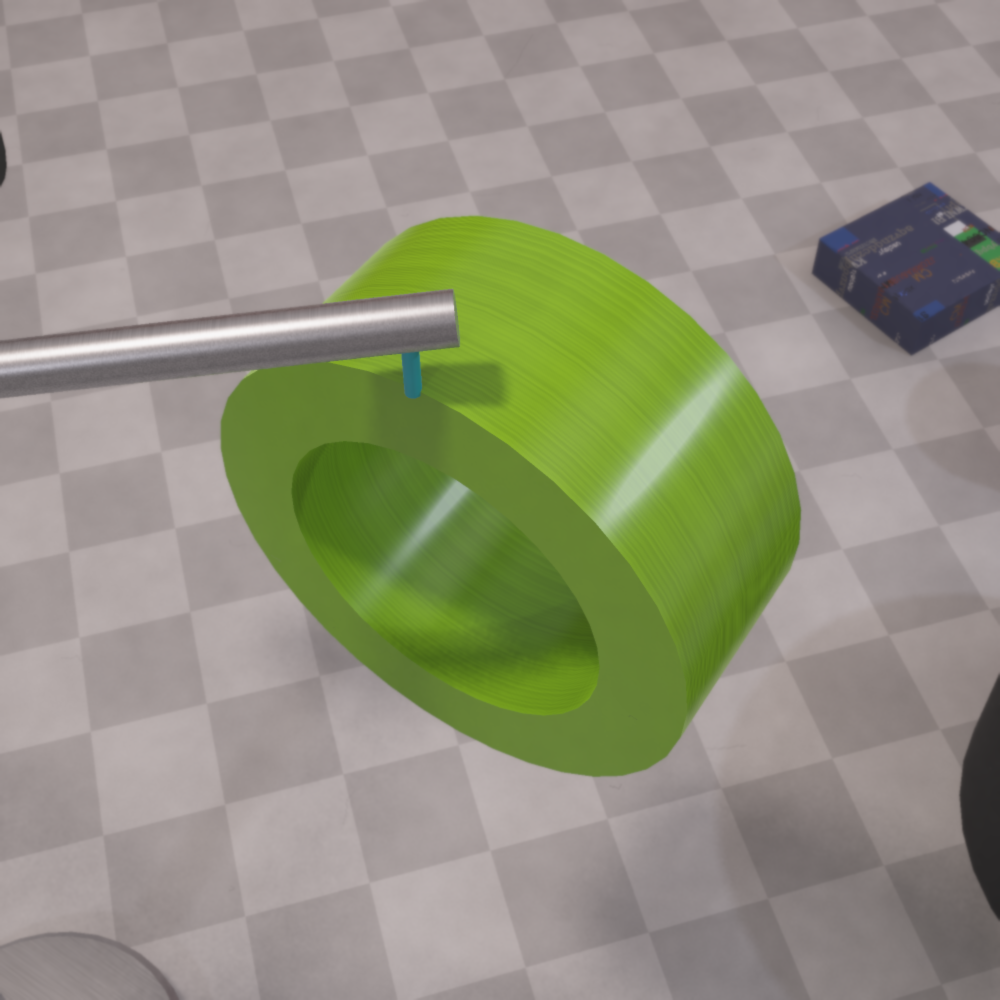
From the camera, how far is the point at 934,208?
800 mm.

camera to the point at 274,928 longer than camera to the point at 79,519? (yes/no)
No.

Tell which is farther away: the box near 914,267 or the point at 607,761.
The box near 914,267.

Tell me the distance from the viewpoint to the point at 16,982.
543 mm.

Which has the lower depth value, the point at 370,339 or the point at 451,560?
The point at 370,339.

